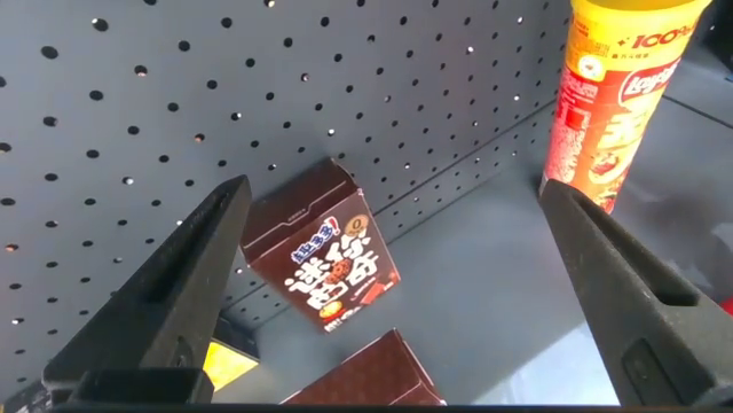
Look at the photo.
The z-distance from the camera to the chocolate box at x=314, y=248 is 27.3 cm.
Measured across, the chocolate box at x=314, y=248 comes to 8.9 cm.
